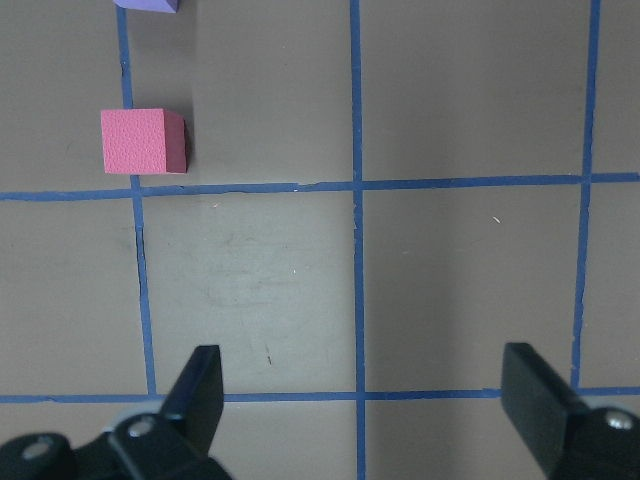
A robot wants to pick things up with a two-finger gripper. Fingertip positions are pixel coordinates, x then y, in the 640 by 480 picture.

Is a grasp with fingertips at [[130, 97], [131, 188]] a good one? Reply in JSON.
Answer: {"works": true}

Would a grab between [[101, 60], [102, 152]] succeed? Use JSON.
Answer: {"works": false, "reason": "slips"}

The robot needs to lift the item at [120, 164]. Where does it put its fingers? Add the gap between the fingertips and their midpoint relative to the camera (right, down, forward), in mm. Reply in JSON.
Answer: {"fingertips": [[146, 100], [158, 186]], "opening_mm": 85, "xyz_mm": [-178, -96, 471]}

